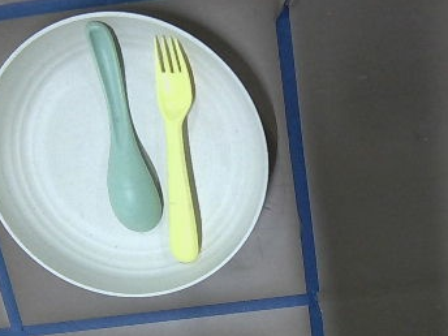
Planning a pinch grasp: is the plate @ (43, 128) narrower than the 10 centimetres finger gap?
no

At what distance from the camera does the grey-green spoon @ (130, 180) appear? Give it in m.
~0.436 metres

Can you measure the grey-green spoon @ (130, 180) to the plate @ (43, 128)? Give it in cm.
~7.3 centimetres

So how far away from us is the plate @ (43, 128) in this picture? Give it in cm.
~43.5 centimetres

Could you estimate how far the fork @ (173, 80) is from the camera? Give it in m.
~0.418 metres

